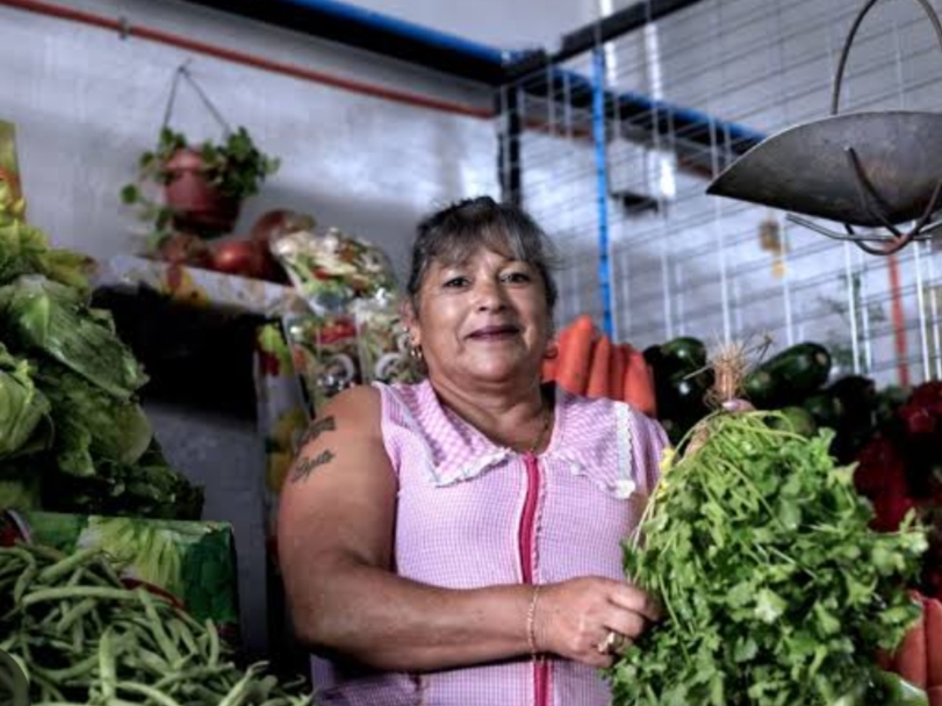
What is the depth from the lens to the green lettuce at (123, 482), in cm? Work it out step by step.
Edges: (43, 477), (203, 488)
Physical size across the line of sight ~ 24.5 cm
Apparent size = sqrt((203 - 43)**2 + (488 - 477)**2) = 160 px
Focal length ~ 1630 px
Depth = focal length * physical size / apparent size = 1630 * 24.5 / 160 = 249.6 cm
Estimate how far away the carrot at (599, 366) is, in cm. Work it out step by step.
Edges: (602, 334), (601, 397)
Physical size across the line of sight ~ 14.0 cm
Apparent size = sqrt((602 - 601)**2 + (397 - 334)**2) = 63 px
Depth = focal length * physical size / apparent size = 1630 * 14.0 / 63 = 362.2 cm
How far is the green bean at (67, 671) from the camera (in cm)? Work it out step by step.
Edges: (36, 670), (97, 658)
Physical size across the line of sight ~ 6.3 cm
Apparent size = sqrt((97 - 36)**2 + (670 - 658)**2) = 62 px
Depth = focal length * physical size / apparent size = 1630 * 6.3 / 62 = 165.6 cm
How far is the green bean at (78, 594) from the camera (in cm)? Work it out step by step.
Edges: (21, 598), (135, 592)
Physical size across the line of sight ~ 12.3 cm
Apparent size = sqrt((135 - 21)**2 + (598 - 592)**2) = 114 px
Depth = focal length * physical size / apparent size = 1630 * 12.3 / 114 = 175.9 cm
